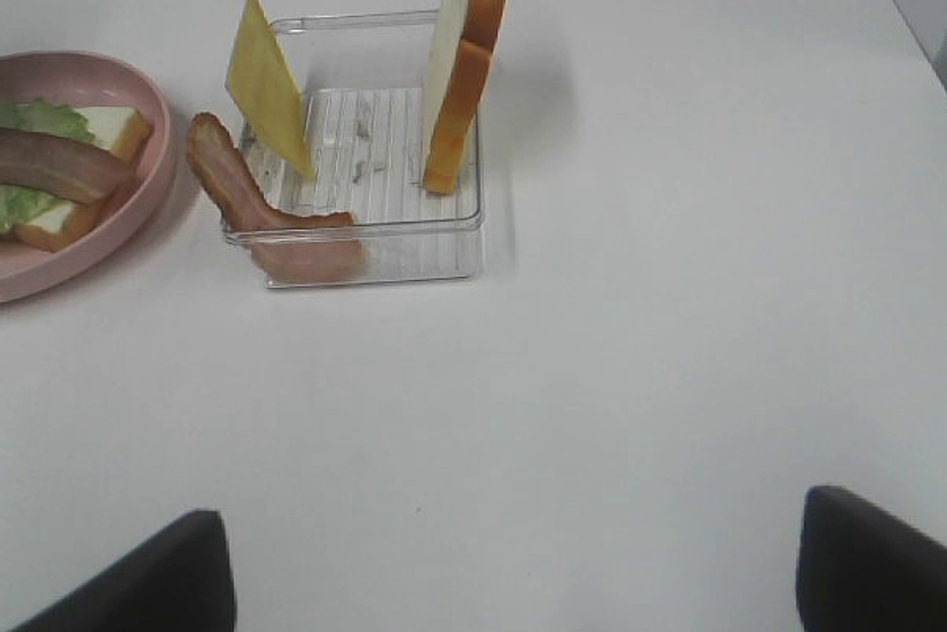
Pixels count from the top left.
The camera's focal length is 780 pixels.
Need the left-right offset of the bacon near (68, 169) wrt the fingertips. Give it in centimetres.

left by 24

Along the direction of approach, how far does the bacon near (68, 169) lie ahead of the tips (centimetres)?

37

